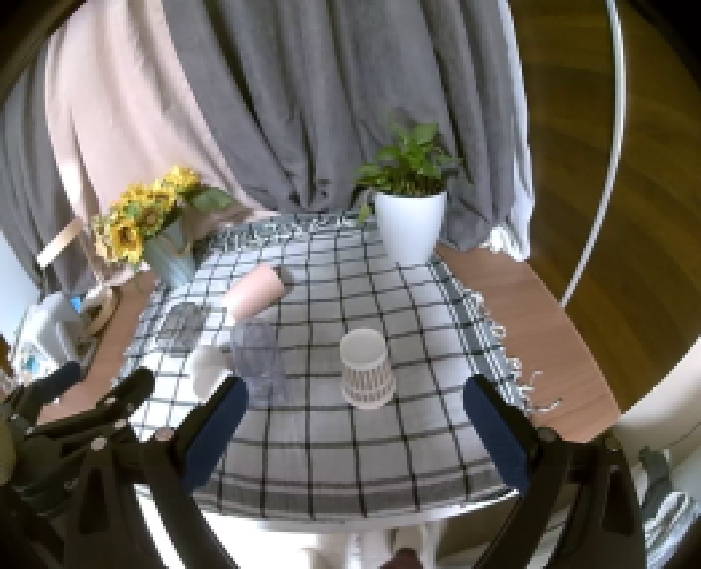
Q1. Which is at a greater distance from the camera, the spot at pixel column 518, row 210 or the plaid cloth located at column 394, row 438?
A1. The farther one is the spot at pixel column 518, row 210.

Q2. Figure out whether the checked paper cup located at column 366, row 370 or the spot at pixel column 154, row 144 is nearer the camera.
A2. Closer: the checked paper cup located at column 366, row 370

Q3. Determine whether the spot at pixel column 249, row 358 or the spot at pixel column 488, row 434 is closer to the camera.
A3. The spot at pixel column 488, row 434 is nearer the lens.

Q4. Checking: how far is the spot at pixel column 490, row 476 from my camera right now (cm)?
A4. Its depth is about 24.1 centimeters.

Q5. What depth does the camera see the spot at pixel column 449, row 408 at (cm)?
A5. I'd say 31.9 centimeters.

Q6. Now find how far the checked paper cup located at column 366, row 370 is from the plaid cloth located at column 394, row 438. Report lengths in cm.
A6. Around 10.2 centimeters.

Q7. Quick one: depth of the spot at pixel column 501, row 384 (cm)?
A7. Around 32.9 centimeters.

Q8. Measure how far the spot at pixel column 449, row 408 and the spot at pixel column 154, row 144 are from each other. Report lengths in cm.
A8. They're about 82.2 centimeters apart.

